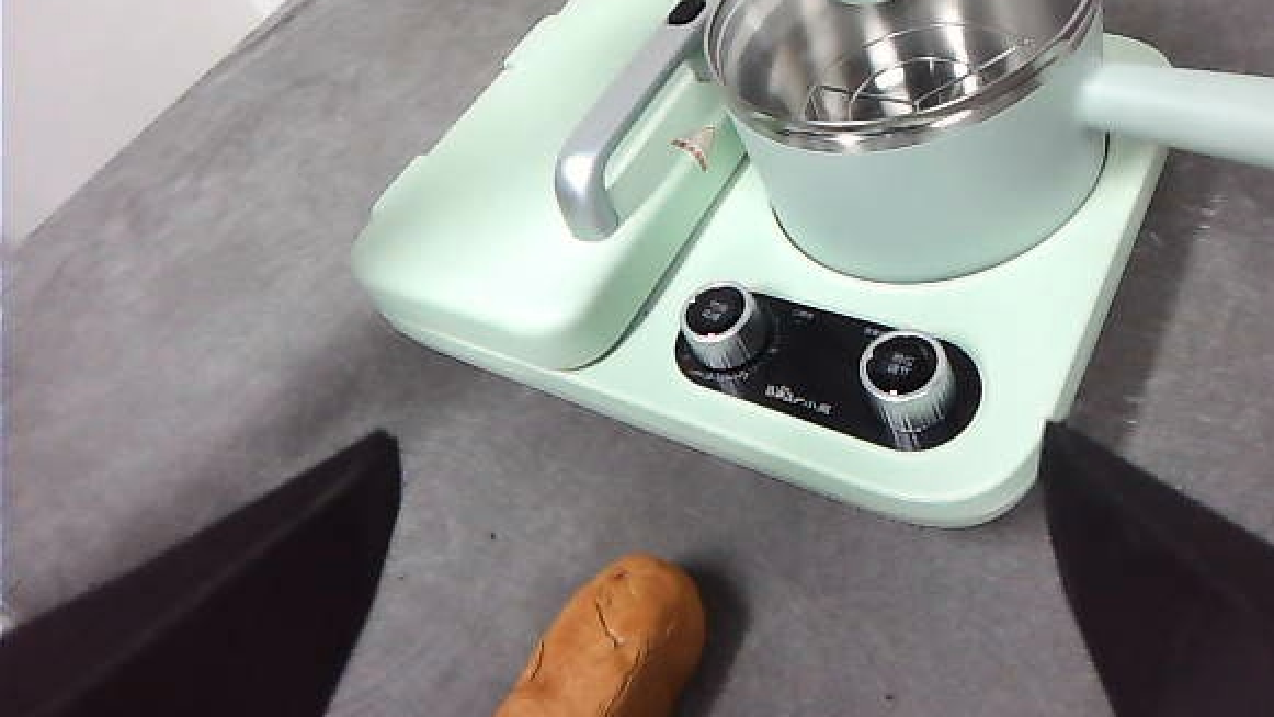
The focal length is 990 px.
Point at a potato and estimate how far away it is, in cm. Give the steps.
Position in the image: (601, 656)
Edges: (545, 633), (673, 714)
Apparent size = √((673 − 545)² + (714 − 633)²) = 151 px
Physical size ≈ 5.8 cm
Depth = focal length × physical size ÷ apparent size = 990 × 5.8 ÷ 151 = 38.0 cm
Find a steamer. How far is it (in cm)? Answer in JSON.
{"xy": [933, 172], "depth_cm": 36.4}
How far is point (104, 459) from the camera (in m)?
0.592
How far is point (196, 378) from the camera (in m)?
0.616
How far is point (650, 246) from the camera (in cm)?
44.9
